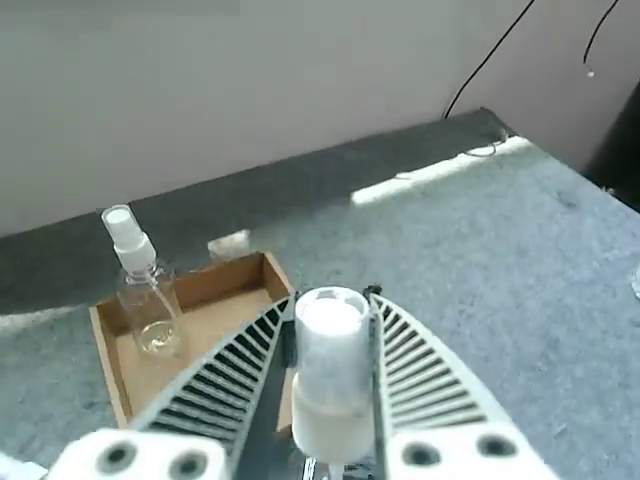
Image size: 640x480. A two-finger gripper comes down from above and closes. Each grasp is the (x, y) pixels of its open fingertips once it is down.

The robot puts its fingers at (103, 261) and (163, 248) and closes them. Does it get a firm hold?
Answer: Yes

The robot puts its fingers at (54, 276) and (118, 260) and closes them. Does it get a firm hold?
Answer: No

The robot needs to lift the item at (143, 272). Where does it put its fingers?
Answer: [[94, 267], [173, 241]]

